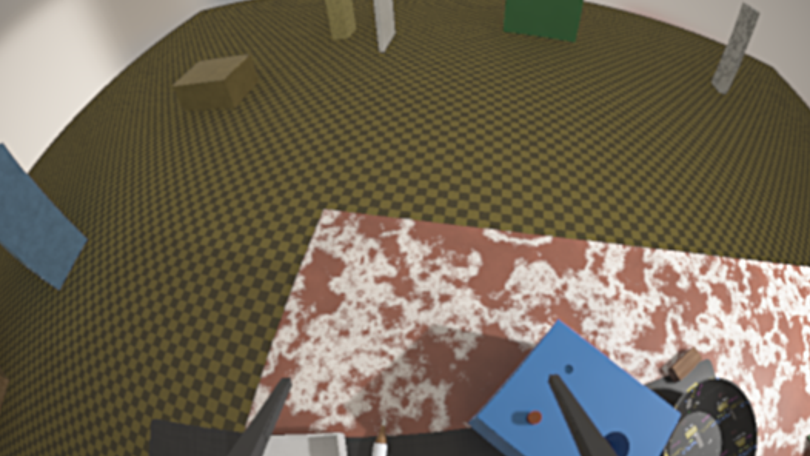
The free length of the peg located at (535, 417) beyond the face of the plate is 7 mm.
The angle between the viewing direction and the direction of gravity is 36 degrees.
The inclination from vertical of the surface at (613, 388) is 90 degrees.
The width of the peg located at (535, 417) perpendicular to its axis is 11 mm.
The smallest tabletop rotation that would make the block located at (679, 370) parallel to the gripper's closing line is 22 degrees.
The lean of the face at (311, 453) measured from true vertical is 90 degrees.
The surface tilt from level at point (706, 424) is 1 degree.
